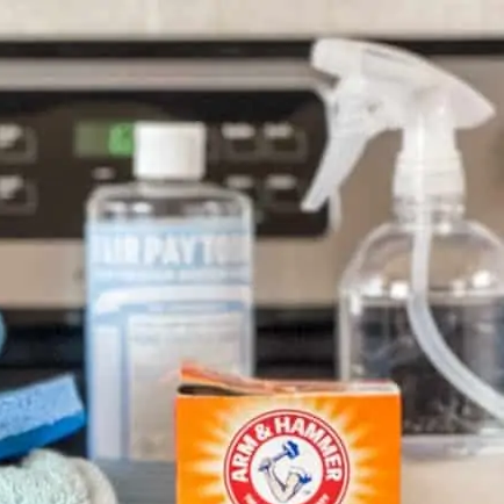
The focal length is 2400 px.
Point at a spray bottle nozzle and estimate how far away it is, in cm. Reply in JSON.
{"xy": [393, 107], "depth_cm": 111.2}
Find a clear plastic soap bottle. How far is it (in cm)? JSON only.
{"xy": [162, 310], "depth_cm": 119.6}
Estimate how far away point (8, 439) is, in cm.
103.0
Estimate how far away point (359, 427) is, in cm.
96.0
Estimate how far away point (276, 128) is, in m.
1.29
